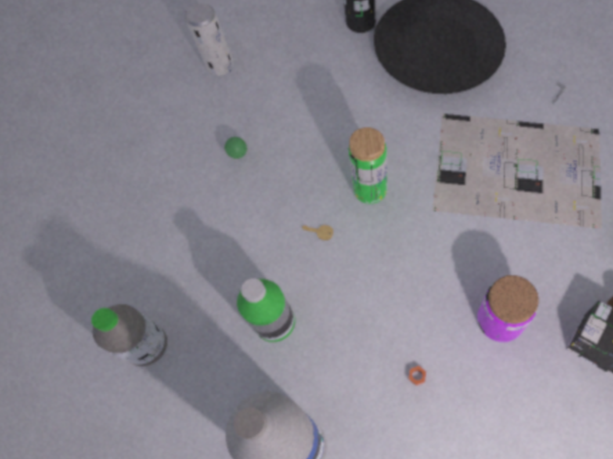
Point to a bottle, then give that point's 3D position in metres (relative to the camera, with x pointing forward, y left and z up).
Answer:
(274, 437), at (0.596, 0.032, -0.216)

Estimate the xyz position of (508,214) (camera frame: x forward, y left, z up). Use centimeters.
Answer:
(96.2, -35.3, 2.7)

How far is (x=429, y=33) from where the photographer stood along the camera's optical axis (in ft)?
3.782

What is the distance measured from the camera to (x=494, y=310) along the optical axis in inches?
30.78

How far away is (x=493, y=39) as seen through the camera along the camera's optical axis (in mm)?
1116

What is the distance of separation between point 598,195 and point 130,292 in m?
0.819

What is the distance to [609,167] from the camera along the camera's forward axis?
975mm

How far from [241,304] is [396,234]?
0.303 m

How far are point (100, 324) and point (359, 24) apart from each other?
0.734m

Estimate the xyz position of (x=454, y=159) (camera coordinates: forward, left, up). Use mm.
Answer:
(1024, -270, 128)

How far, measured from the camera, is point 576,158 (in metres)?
0.992

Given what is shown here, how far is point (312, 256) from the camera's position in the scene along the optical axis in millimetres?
979

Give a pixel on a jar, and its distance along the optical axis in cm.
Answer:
(359, 2), 110.1 cm

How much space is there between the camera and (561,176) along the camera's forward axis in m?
0.980

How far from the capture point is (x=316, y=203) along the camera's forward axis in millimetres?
1022

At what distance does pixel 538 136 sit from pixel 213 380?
71.4cm
